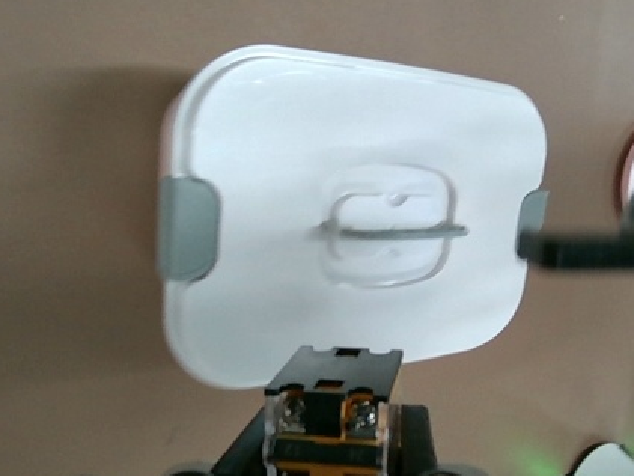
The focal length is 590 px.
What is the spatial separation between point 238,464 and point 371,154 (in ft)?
1.04

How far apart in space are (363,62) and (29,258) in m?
0.30

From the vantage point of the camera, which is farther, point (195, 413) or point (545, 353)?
point (545, 353)

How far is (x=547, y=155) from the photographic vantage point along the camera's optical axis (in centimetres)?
72.2

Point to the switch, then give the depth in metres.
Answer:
(329, 448), 0.130 metres

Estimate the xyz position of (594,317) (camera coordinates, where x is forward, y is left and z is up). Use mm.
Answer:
(851, -422, -121)

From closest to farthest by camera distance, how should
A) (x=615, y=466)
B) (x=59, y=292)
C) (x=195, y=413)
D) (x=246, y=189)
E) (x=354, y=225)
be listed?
(x=246, y=189) → (x=354, y=225) → (x=59, y=292) → (x=195, y=413) → (x=615, y=466)

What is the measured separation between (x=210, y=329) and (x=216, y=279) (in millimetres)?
34

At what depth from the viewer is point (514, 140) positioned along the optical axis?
0.48 meters

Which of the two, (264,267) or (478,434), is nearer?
(264,267)

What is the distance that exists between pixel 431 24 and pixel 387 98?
22.9 centimetres

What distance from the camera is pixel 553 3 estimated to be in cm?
66.7

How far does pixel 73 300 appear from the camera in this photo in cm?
50.7

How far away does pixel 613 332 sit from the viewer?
88.4 centimetres

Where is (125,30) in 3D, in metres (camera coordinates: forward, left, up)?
(0.475, 0.150, 0.163)

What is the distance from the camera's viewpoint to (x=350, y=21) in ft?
1.83

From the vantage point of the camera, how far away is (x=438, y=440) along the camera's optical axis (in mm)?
756

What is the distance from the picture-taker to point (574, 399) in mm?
879
